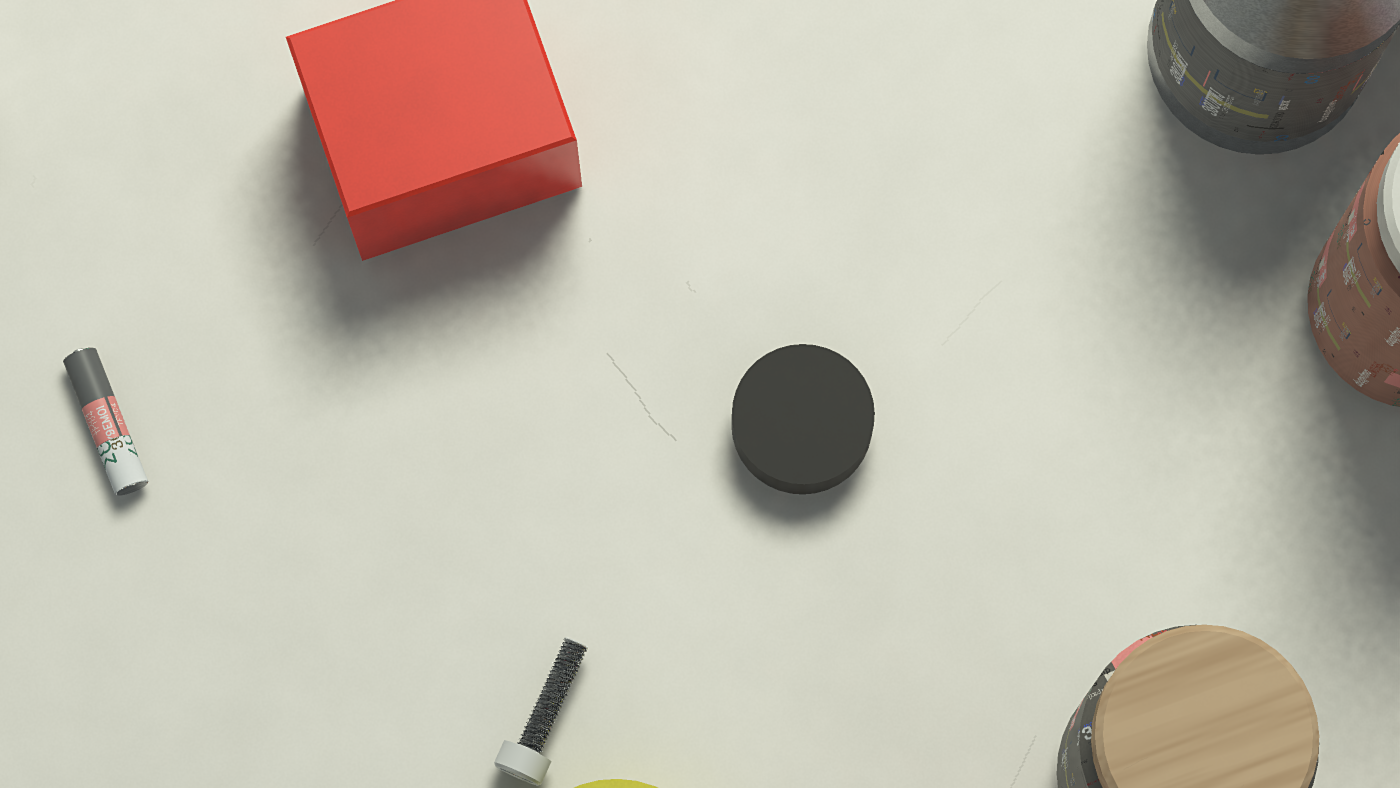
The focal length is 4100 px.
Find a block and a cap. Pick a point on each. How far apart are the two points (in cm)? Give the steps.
Block: at (435, 116), depth ≈ 118.2 cm
Cap: at (802, 419), depth ≈ 120.3 cm
Offset across the image ≈ 13.8 cm
Depth offset = 120.3 - 118.2 = 2.1 cm
Straight-line distance = sqrt(offset across the image^2 + depth offset^2) = sqrt(13.8^2 + 2.1^2) = 14.0 cm
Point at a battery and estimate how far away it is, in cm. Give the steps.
Location: (105, 421)
Edge pixels: (77, 349), (133, 491)
Apparent size = sqrt((133 - 77)^2 + (491 - 349)^2) = 153 px
True size ≈ 4.6 cm
Distance = focal length * true size / apparent size = 4100 * 4.6 / 153 = 123.3 cm
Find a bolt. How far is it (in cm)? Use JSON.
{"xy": [542, 719], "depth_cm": 119.2}
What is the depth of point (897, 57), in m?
1.243
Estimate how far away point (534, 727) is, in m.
1.191
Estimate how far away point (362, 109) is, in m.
1.182
